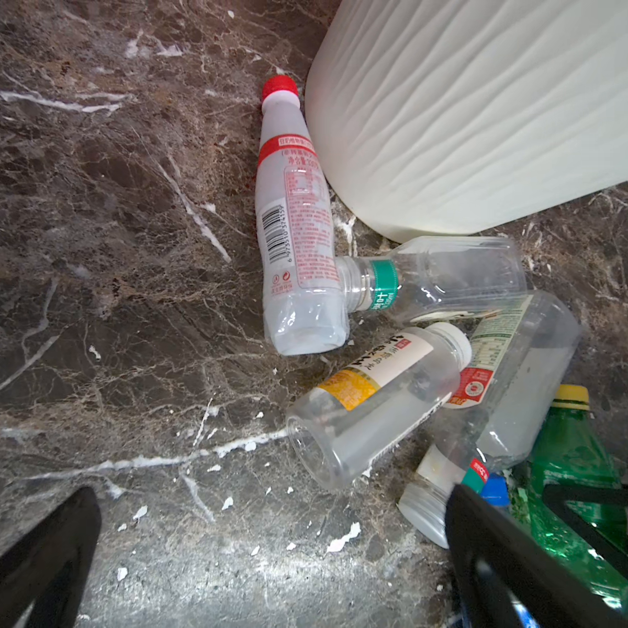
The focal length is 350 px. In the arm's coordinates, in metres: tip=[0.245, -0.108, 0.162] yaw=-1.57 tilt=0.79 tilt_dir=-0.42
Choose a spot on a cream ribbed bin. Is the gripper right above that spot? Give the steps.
Cream ribbed bin: at (538, 108)
Going straight down, the gripper lands at: (183, 441)
Offset right in the picture ~ 0.139 m
Offset up in the picture ~ 0.154 m
Picture right, in the arm's axes = (cos(yaw), sin(yaw)) = (cos(-1.57), sin(-1.57)) = (0.001, -1.000)
Picture up, in the arm's axes = (-sin(yaw), cos(yaw)) = (1.000, 0.001)
Move = offset right * picture right + offset up * picture up = 0.139 * (0.001, -1.000) + 0.154 * (1.000, 0.001) = (0.154, -0.139) m
New position = tip + move = (0.245, -0.108) + (0.154, -0.139) = (0.399, -0.247) m
Length of the move = sqrt(0.154**2 + (-0.139)**2) = 0.207 m
Lined up (within 0.02 m)? 0.207 >= 0.02, so no
